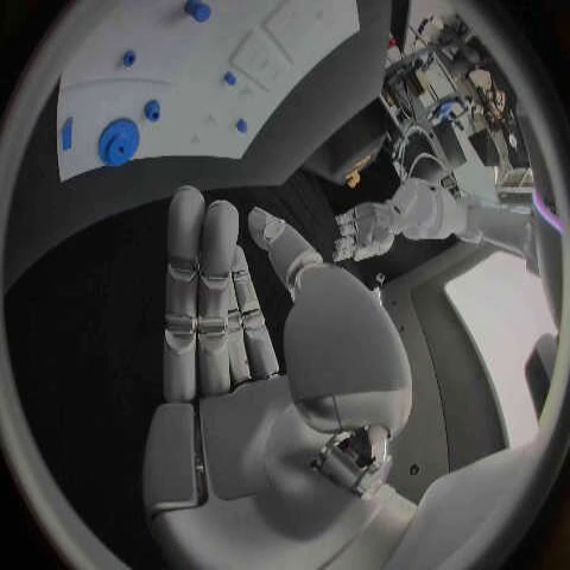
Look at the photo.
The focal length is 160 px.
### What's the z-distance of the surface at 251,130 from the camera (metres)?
Around 0.29 metres

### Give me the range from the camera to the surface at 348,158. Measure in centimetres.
Around 113 centimetres

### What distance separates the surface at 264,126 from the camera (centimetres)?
Around 31 centimetres

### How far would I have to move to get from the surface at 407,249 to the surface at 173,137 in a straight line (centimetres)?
Around 318 centimetres

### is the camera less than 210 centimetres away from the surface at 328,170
Yep

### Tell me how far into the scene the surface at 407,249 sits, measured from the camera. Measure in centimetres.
Around 226 centimetres

